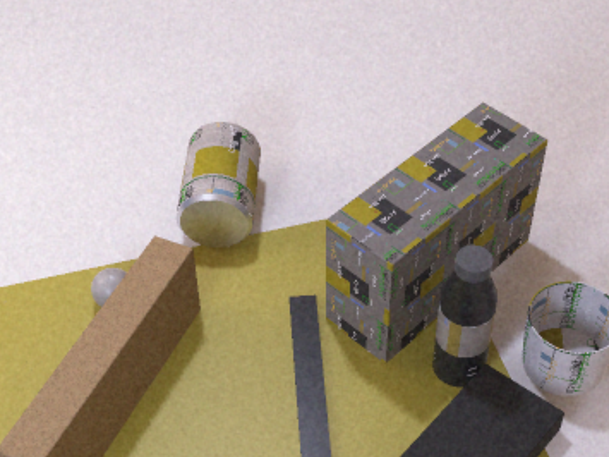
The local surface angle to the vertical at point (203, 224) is 0°.
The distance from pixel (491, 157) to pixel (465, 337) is 170 millimetres.
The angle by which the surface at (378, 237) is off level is 0°.
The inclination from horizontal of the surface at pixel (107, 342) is 0°.
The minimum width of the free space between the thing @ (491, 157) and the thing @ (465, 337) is 25 millimetres.
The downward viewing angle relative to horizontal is 46°.
